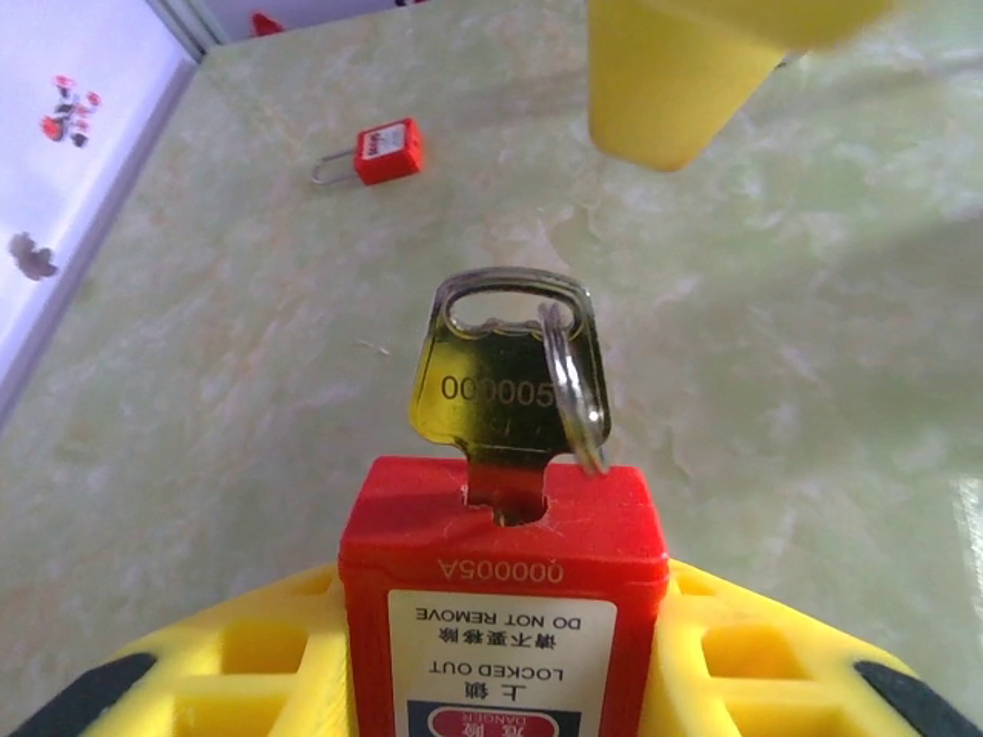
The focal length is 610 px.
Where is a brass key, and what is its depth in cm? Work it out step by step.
Position in the image: (486, 395)
Endpoints: (486, 270), (528, 521)
Span in pixels = √((528 − 486)² + (521 − 270)²) = 254 px
Actual span ≈ 3.2 cm
Depth = focal length × actual span / span in pixels = 610 × 3.2 / 254 = 7.7 cm
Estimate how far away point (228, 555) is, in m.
0.344
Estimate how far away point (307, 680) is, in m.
0.059
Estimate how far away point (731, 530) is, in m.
0.271
